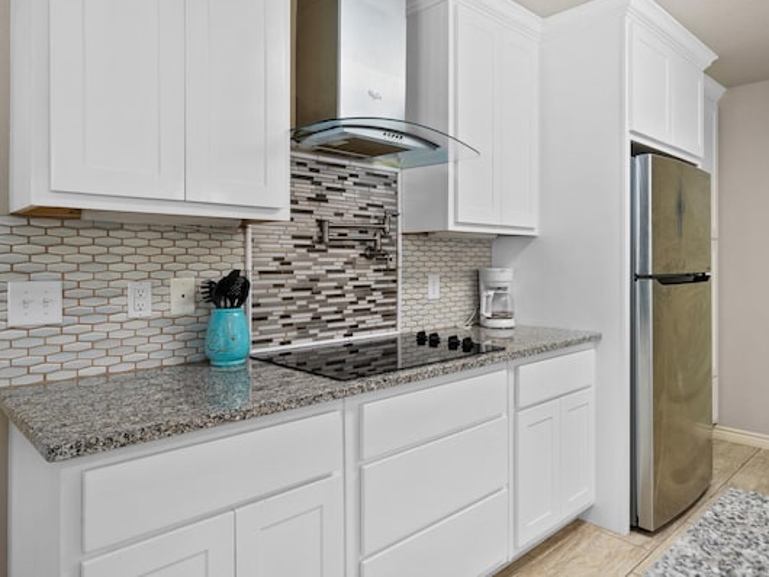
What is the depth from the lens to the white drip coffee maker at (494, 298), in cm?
285.9
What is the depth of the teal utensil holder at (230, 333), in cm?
177.1
